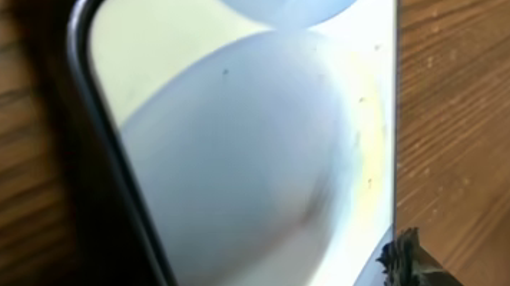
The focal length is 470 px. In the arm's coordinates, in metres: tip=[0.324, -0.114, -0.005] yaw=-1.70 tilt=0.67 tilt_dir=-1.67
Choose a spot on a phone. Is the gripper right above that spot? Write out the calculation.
Phone: pixel (228, 39)
Going straight down, the gripper lands at: (244, 257)
Offset right in the image ≈ -0.002 m
Offset up in the image ≈ 0.048 m
Image right, in the arm's axes = (cos(yaw), sin(yaw)) = (cos(-1.70), sin(-1.70)) = (-0.129, -0.992)
Image up, in the arm's axes = (-sin(yaw), cos(yaw)) = (0.992, -0.129)
Move = offset right × image right + offset up × image up = -0.002 × (-0.129, -0.992) + 0.048 × (0.992, -0.129) = (0.048, -0.004) m
Goal = tip + move = (0.324, -0.114) + (0.048, -0.004) = (0.372, -0.118) m
Length of the move = √(0.048² + (-0.004)²) = 0.048 m
Lined up (within 0.02 m)? 0.048 ≥ 0.02, so no
